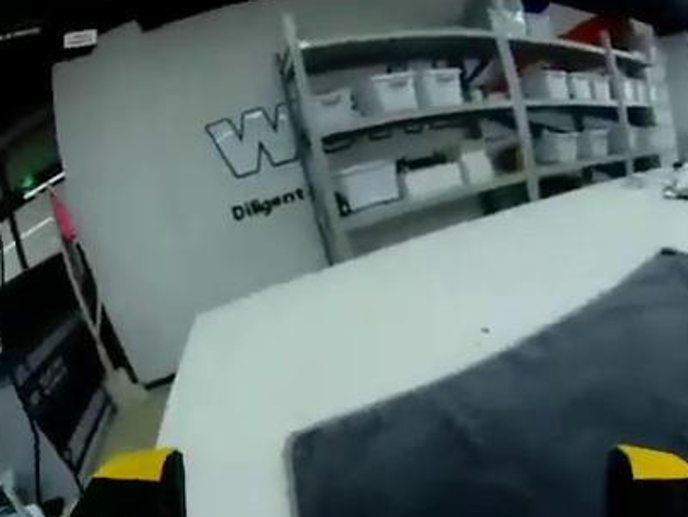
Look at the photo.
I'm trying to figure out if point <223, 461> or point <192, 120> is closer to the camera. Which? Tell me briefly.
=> Of point <223, 461> and point <192, 120>, the camera is closer to point <223, 461>.
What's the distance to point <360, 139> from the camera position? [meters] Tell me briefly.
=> The camera is separated from point <360, 139> by 3.07 m.
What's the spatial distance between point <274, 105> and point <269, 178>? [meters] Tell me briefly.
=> Between point <274, 105> and point <269, 178>, the distance is 0.64 m.
